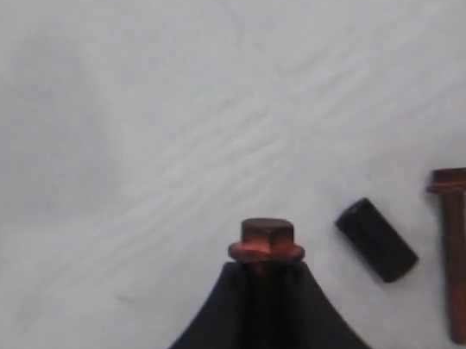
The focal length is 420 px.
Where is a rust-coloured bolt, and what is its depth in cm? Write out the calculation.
Position in the image: (451, 183)
Endpoints: (448, 320), (454, 168)
Apparent size = √((454 − 448)² + (320 − 168)²) = 152 px
Actual size ≈ 6.5 cm
Distance = focal length × actual size / apparent size = 420 × 6.5 / 152 = 18.0 cm
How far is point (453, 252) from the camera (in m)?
0.17
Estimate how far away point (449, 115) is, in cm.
18.0
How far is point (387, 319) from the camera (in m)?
0.18
